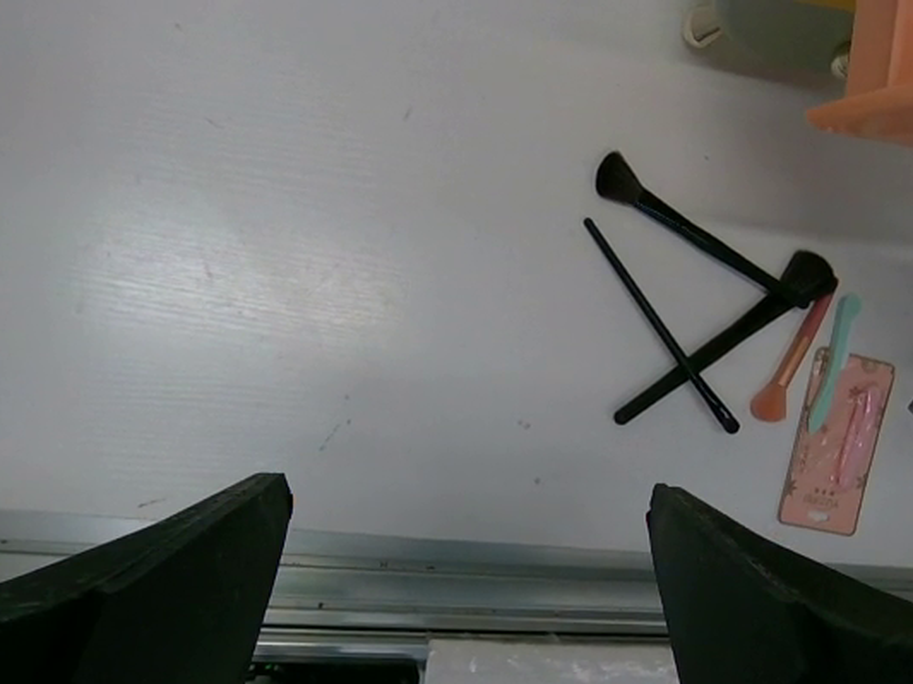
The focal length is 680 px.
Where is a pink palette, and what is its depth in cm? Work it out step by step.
Position in the image: (831, 458)
Endpoints: (814, 529), (857, 356)
Size in pixels = sqrt((857 - 814)^2 + (529 - 356)^2) = 178 px
True size ≈ 13.5 cm
Distance = focal length * true size / size in pixels = 680 * 13.5 / 178 = 51.6 cm
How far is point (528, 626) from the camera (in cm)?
48.4
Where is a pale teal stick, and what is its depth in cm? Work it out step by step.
Position in the image: (847, 309)
Endpoints: (817, 428), (852, 294)
Size in pixels = sqrt((852 - 817)^2 + (428 - 294)^2) = 138 px
True size ≈ 10.3 cm
Distance = focal length * true size / size in pixels = 680 * 10.3 / 138 = 50.8 cm
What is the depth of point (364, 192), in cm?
42.3
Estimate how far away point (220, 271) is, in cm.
41.2
